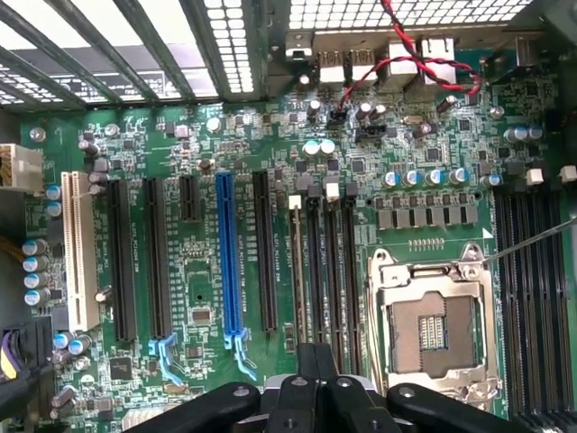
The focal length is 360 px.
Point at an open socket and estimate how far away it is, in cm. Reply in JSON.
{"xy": [433, 329], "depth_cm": 21.1}
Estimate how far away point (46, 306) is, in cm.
20.2
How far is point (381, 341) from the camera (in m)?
0.21
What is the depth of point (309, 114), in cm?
20.8
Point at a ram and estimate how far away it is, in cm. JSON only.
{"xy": [297, 271], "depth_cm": 20.8}
